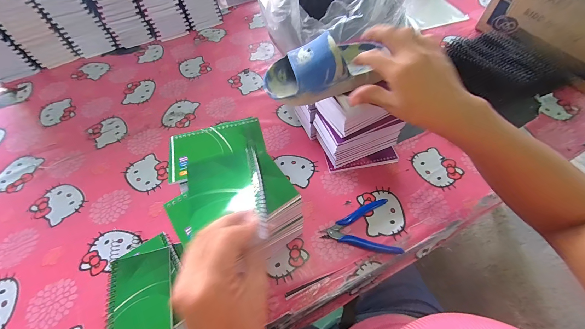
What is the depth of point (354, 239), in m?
0.40
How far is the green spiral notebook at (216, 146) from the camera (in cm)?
36.3
